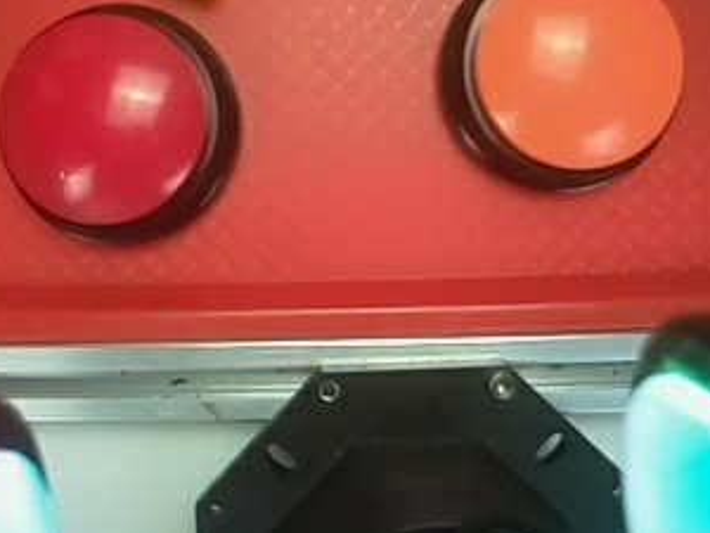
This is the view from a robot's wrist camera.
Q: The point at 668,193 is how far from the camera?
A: 29.5 cm.
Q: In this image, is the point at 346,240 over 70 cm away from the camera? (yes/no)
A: No.
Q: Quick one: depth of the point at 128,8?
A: 26.4 cm.
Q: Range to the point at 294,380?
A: 29.8 cm.
